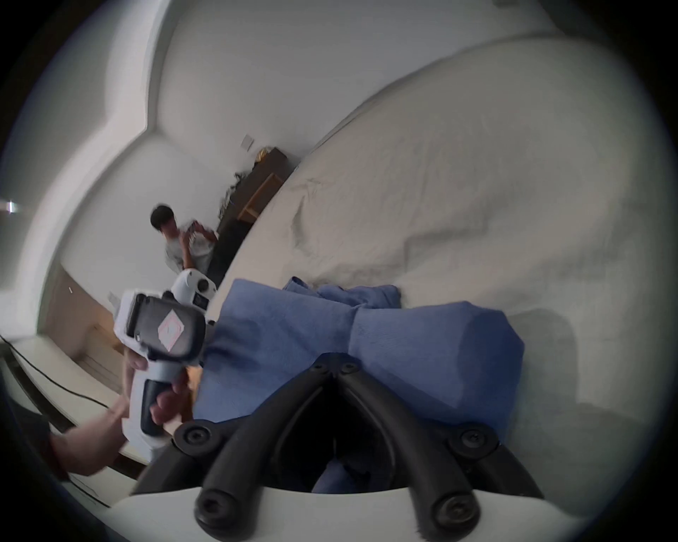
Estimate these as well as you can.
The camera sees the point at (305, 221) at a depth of 33.9 centimetres.
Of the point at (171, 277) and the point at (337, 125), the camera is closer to the point at (337, 125).
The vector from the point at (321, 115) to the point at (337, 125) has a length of 16.0 centimetres.
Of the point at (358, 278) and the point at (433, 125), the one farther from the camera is the point at (433, 125).
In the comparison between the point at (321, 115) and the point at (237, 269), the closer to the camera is the point at (237, 269).
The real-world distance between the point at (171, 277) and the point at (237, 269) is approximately 144.4 centimetres.
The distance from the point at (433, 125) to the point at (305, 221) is 25.5 centimetres.
